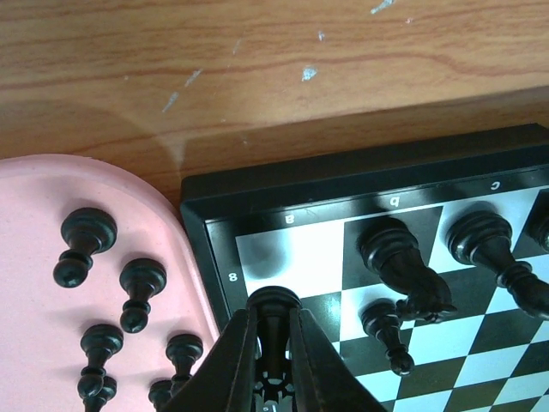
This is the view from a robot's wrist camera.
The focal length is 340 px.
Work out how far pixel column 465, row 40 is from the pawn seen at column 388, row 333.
0.097 m
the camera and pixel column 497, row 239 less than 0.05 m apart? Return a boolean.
False
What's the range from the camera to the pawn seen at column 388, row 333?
0.121 m
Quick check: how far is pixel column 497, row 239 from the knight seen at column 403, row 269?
0.033 m
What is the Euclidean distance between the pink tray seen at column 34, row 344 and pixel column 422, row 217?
0.155 m
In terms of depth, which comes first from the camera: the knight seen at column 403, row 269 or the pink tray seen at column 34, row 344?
The knight
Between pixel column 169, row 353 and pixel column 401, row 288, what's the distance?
0.099 m
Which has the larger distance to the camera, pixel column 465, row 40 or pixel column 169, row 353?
Pixel column 169, row 353
